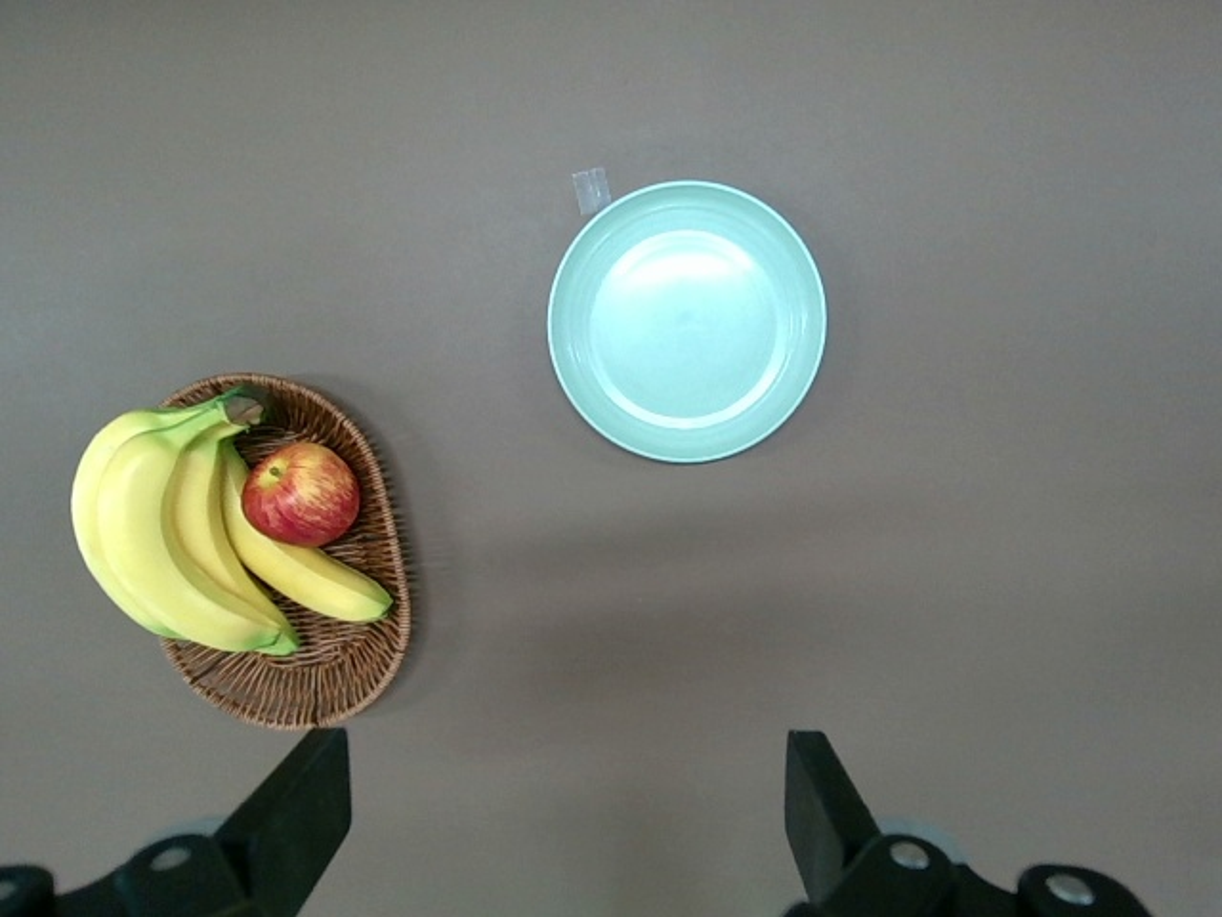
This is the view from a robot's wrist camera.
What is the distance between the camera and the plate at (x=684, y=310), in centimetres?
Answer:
54.6 cm
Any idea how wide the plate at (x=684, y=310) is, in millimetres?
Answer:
197 mm
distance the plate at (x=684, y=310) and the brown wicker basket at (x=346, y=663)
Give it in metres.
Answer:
0.380 m
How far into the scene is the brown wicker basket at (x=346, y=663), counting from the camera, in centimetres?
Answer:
58.4 cm
